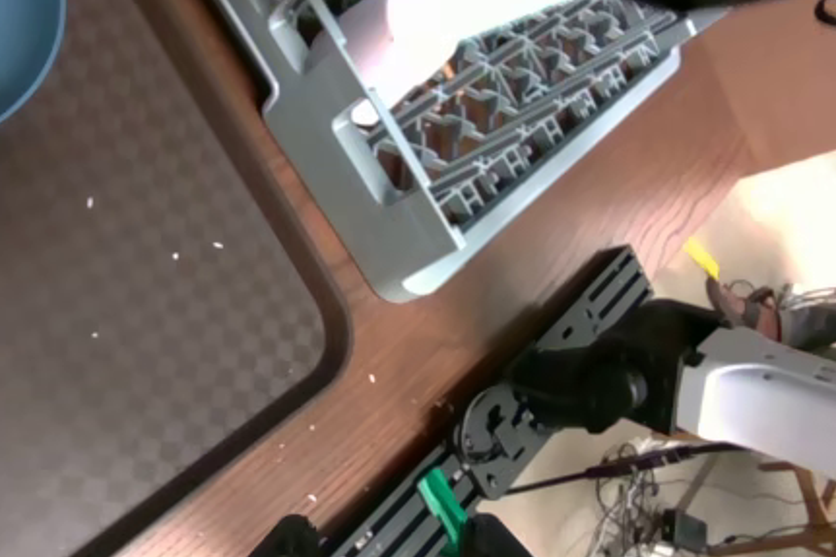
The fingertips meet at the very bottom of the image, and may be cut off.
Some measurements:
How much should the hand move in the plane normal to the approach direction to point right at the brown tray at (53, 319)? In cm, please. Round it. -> Left 18 centimeters, down 8 centimeters.
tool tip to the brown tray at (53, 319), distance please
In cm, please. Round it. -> Approximately 31 centimeters.
